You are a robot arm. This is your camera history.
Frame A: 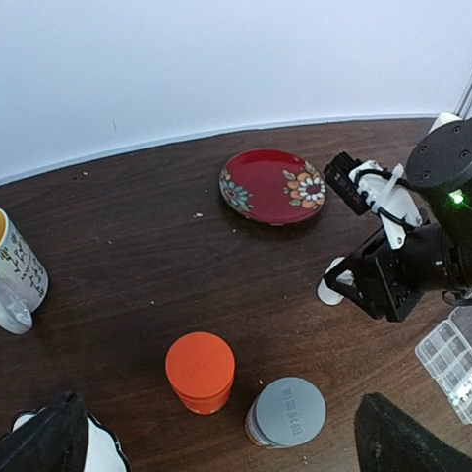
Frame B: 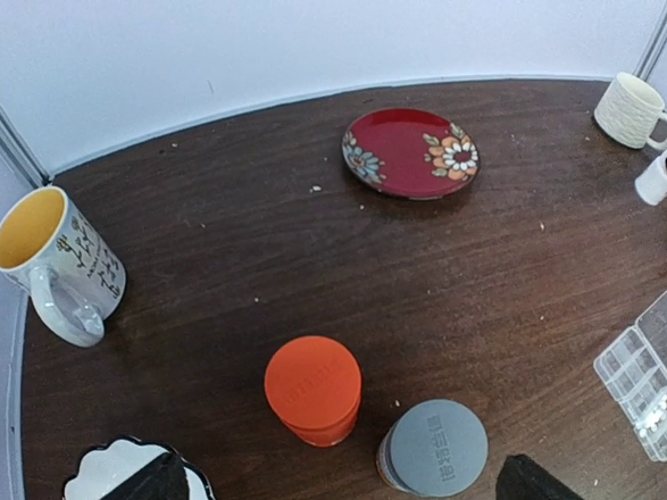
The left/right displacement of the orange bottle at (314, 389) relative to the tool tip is 1.6 cm left.
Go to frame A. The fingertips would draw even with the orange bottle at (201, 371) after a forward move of 10.9 cm.
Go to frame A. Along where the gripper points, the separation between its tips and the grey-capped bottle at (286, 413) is 8.0 cm.
